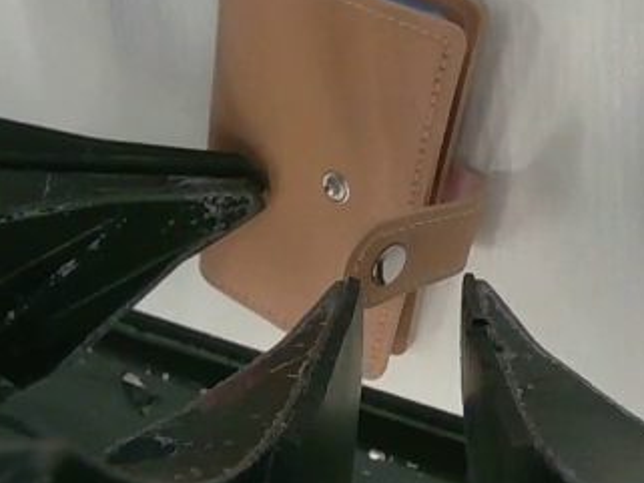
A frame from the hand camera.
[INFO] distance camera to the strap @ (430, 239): 0.172 m.
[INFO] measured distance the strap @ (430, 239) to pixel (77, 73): 0.168 m.
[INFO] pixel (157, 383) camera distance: 0.319 m.
